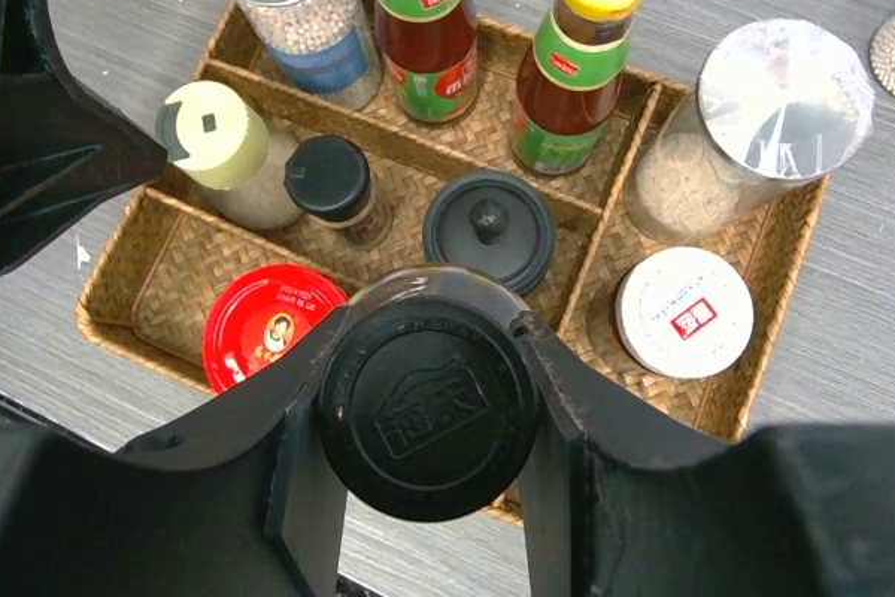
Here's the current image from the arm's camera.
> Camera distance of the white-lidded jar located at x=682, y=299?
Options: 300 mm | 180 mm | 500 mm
300 mm
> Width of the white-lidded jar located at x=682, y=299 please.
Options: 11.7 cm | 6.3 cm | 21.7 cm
6.3 cm
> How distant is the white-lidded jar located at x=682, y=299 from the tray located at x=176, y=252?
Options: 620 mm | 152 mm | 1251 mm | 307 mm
307 mm
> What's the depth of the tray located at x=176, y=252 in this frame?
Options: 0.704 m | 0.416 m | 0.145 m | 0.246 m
0.416 m
